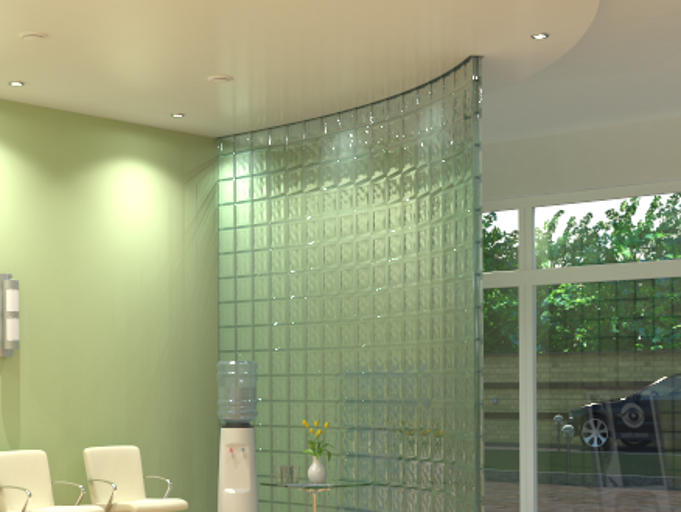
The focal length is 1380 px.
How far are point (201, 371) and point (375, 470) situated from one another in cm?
194

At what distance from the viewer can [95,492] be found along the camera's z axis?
9.78 m

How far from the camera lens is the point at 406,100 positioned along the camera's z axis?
9759 mm

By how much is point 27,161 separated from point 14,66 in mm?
1241

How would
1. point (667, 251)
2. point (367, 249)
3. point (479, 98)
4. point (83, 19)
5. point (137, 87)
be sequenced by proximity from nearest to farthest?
point (83, 19)
point (479, 98)
point (137, 87)
point (367, 249)
point (667, 251)

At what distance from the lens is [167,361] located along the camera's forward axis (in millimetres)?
10804

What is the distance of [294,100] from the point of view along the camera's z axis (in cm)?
997

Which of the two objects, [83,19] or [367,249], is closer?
[83,19]

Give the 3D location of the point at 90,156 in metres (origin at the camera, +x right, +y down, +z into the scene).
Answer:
(-1.87, -0.74, 10.35)

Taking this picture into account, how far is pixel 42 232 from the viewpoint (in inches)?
391

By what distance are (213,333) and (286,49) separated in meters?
3.43

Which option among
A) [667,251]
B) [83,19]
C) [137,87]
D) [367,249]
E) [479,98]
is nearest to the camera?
[83,19]

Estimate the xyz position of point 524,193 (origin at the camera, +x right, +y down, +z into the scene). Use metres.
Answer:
(1.63, -0.54, 12.50)

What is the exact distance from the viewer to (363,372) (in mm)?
10065

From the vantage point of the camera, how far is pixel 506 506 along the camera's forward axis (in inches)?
493

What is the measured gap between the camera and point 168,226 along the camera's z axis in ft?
35.8

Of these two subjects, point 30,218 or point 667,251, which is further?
point 667,251

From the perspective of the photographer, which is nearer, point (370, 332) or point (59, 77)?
point (59, 77)

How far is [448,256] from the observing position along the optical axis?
9.11m

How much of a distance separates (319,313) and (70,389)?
196 centimetres

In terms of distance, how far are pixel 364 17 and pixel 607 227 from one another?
495 cm

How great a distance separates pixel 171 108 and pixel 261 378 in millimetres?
2262

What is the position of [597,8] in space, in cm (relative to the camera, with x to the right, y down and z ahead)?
(149, -142, 827)
